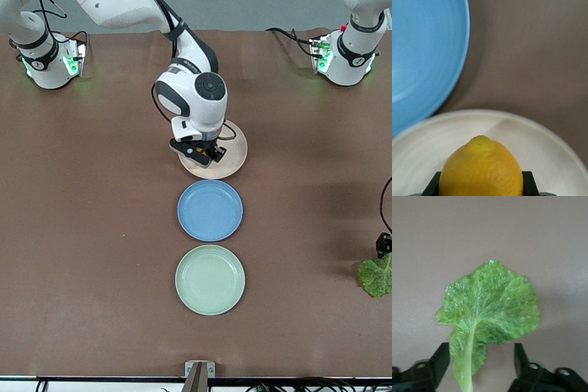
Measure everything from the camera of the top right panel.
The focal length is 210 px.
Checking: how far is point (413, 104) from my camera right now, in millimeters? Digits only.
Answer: 185
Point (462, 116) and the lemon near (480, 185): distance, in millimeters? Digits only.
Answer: 68
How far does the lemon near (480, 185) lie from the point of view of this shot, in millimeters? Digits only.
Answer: 119
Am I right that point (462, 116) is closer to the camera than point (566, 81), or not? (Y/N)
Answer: Y
